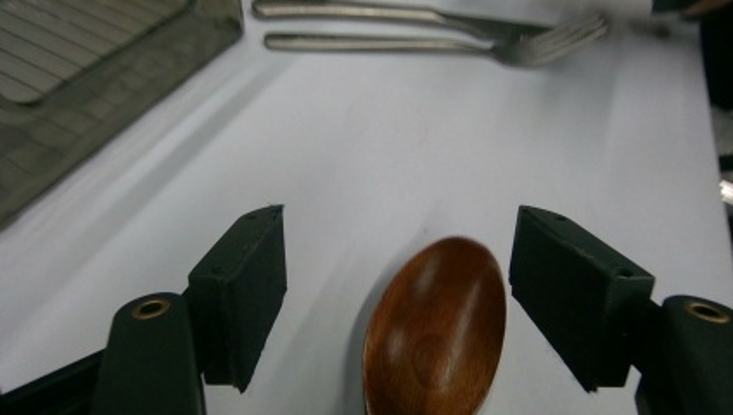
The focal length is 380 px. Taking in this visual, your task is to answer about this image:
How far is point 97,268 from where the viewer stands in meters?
0.126

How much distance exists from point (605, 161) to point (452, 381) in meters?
0.148

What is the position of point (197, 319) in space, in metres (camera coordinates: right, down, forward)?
(-0.030, 0.019, 0.065)

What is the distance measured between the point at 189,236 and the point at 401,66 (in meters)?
0.142

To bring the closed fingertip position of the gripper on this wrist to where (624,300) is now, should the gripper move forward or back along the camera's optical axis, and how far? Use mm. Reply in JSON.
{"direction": "back", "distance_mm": 50}

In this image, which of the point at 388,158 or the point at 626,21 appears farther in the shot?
the point at 626,21

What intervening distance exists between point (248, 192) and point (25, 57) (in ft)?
0.401

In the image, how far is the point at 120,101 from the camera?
0.480ft

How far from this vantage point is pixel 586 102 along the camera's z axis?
0.217 meters

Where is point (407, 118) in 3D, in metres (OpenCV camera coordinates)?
(0.020, -0.044, 0.187)

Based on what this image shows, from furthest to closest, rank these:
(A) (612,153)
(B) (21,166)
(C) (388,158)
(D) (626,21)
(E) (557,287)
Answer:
(D) (626,21) > (A) (612,153) > (C) (388,158) > (B) (21,166) > (E) (557,287)

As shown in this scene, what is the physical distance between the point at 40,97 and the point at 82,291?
6.3 cm

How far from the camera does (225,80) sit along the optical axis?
181 mm

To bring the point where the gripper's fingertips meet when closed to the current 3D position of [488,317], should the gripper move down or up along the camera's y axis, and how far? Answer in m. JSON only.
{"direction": "down", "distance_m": 0.029}

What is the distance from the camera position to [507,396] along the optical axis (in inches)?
4.93

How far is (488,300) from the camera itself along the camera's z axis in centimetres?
12.7

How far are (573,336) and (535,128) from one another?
0.151 metres

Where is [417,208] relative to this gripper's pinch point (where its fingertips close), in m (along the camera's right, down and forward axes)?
(0.012, -0.007, 0.046)

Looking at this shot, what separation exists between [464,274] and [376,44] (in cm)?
14.4

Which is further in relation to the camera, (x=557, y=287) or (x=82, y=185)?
(x=82, y=185)

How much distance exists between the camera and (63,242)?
0.421 ft

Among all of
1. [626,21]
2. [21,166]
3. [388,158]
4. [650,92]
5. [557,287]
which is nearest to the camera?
[557,287]

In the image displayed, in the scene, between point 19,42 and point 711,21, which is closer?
point 19,42

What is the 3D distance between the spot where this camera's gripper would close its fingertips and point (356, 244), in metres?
0.036

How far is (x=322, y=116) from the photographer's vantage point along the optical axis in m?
0.179

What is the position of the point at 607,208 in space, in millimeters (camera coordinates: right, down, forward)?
(114, 0, 177)

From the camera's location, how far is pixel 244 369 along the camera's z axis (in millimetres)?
69
